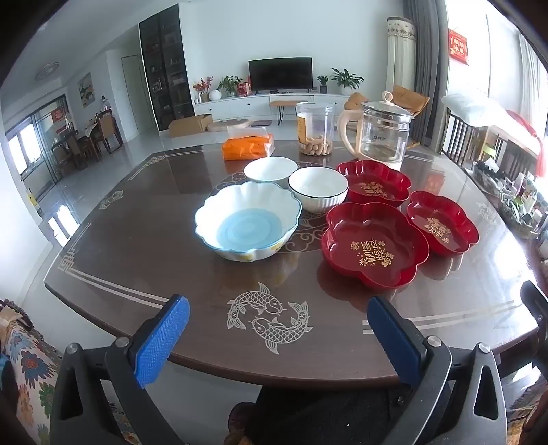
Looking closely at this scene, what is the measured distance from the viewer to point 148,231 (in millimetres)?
399

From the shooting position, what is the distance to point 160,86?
2.324 meters

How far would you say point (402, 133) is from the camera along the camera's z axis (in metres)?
0.444

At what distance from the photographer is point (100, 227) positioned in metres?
0.429

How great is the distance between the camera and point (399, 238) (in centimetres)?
32.5

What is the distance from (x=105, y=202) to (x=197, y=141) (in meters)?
2.190

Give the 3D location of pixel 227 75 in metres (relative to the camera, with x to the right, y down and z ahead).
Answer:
(-0.704, -2.276, 2.308)

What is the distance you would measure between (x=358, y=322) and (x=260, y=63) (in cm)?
309.6

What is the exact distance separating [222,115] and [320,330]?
3.138 metres

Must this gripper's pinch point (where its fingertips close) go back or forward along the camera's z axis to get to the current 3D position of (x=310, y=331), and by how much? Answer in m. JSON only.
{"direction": "forward", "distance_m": 0.112}

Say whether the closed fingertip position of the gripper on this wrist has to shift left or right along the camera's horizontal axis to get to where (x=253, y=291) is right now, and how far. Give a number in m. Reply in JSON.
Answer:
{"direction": "left", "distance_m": 0.033}

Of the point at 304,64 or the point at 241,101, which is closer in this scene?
the point at 304,64

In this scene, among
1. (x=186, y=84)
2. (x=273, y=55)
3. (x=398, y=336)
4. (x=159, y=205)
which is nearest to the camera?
(x=398, y=336)

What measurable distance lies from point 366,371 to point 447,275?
0.726 feet

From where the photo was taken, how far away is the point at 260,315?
0.264m

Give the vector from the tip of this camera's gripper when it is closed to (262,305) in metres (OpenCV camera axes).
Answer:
(-0.020, 0.060, 0.143)

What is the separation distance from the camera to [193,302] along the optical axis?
0.921 feet

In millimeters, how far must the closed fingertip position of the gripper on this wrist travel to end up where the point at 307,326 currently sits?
148

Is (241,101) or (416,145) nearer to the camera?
(416,145)

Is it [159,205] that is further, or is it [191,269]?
[159,205]

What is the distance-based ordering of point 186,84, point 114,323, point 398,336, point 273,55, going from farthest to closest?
point 186,84 > point 273,55 > point 114,323 > point 398,336

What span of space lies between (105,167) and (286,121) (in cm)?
296.7

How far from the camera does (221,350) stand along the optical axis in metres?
0.230

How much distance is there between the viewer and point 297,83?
2.298 meters

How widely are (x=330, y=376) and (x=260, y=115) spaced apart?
9.890 feet

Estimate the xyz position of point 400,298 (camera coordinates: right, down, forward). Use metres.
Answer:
(0.178, 0.091, 0.259)

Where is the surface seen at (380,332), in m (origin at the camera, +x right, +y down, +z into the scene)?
(0.051, 0.048, 0.088)
